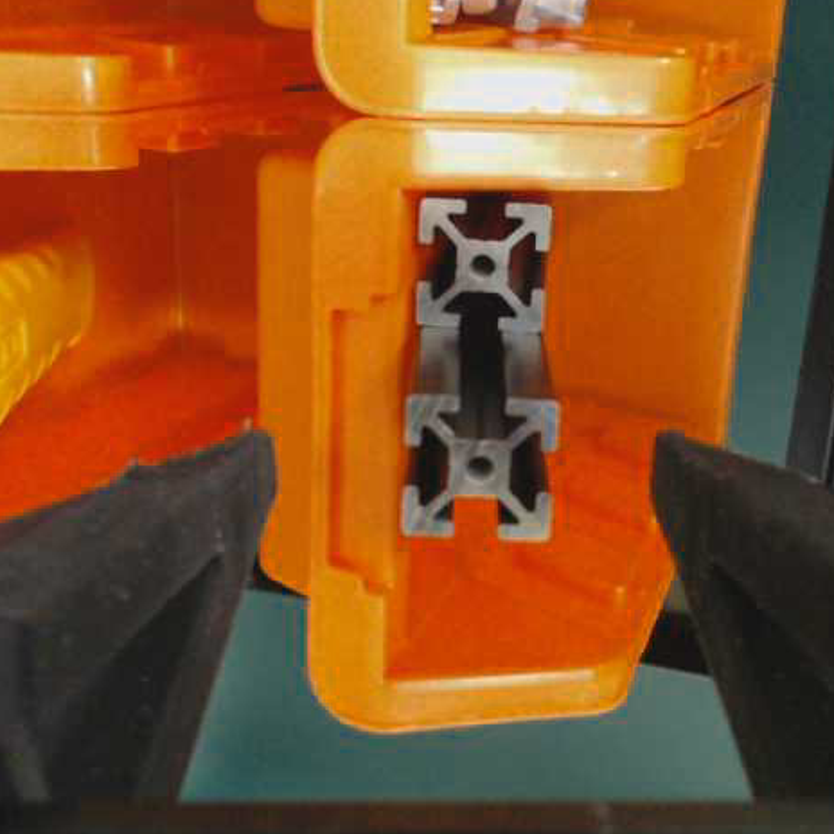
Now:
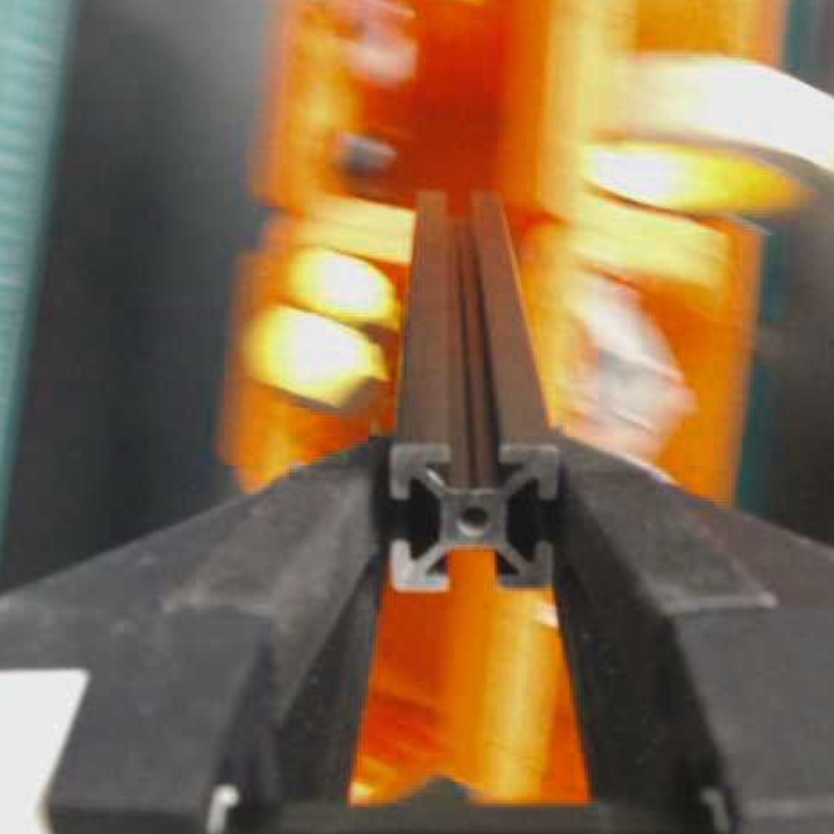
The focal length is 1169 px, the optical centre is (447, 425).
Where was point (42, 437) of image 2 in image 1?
out of view
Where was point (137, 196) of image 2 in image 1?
out of view
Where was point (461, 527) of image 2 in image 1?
moved
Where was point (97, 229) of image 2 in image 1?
out of view
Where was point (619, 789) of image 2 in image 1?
on the gripper
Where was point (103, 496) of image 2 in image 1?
out of view
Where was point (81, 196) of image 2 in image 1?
out of view
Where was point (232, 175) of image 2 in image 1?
out of view
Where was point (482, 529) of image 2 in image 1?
moved
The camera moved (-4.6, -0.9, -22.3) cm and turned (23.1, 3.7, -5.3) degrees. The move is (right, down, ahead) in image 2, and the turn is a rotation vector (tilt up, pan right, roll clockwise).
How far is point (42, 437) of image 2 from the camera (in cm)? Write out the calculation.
Match in image 1: out of view, so can't triangulate
Estimated depth ≈ 43.3 cm
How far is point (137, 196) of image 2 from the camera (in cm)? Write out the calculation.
Match in image 1: out of view, so can't triangulate
Estimated depth ≈ 44.8 cm
